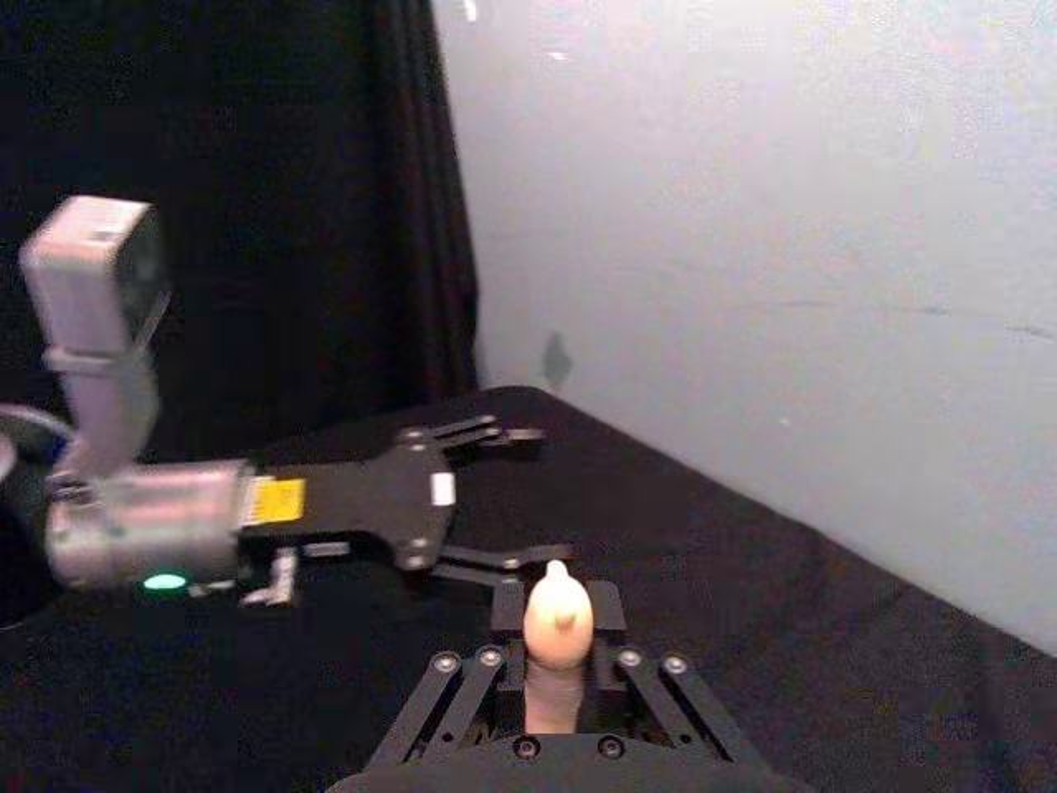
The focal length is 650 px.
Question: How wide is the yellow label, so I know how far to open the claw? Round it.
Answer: 1 inch

